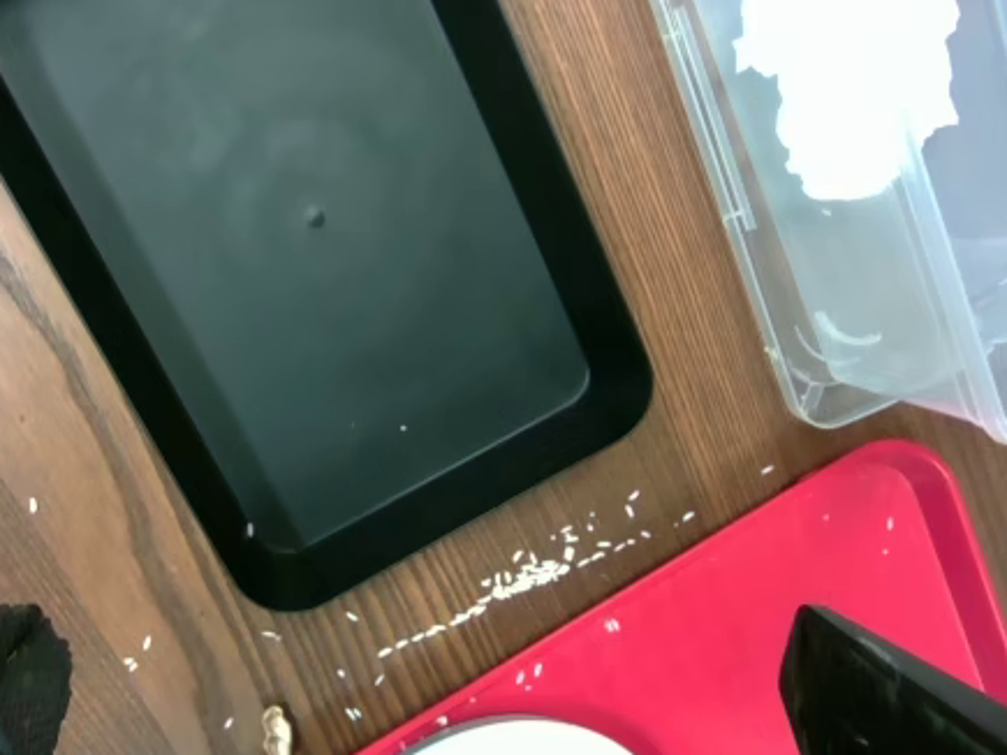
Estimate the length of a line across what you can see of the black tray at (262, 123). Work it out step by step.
True size ~ 20.8 cm
Edges: (76, 302), (520, 57)
Apparent size = sqrt((520 - 76)**2 + (302 - 57)**2) = 507 px
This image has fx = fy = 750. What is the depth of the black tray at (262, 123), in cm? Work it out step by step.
Depth = focal length * true size / apparent size = 750 * 20.8 / 507 = 30.8 cm
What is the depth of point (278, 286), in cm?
31.1
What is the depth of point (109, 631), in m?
0.32
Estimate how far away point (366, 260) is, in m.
0.32
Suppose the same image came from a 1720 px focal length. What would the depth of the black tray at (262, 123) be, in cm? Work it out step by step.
Depth = focal length * true size / apparent size = 1720 * 20.8 / 507 = 70.6 cm
